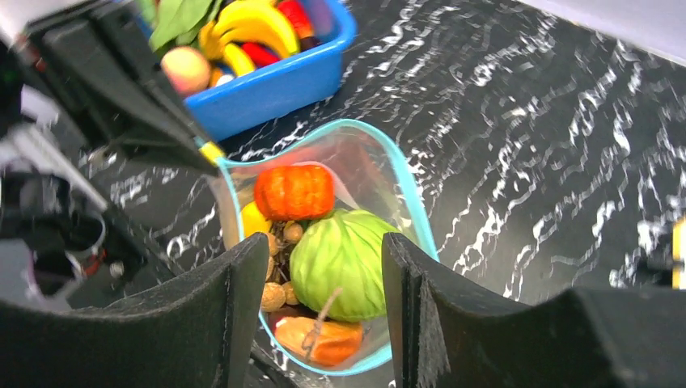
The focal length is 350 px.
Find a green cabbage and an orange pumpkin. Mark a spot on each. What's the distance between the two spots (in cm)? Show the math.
Green cabbage: pixel (340, 259), depth: about 24.3 cm
Orange pumpkin: pixel (294, 192), depth: about 28.1 cm
Offset in the image plane: about 5.9 cm
Depth offset = 28.1 - 24.3 = 3.8 cm
Total distance = sqrt(offset in the image plane^2 + depth offset^2) = sqrt(5.9^2 + 3.8^2) = 7.0 cm
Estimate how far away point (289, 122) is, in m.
0.56
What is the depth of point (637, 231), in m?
0.44
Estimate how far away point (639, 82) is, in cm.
52.2
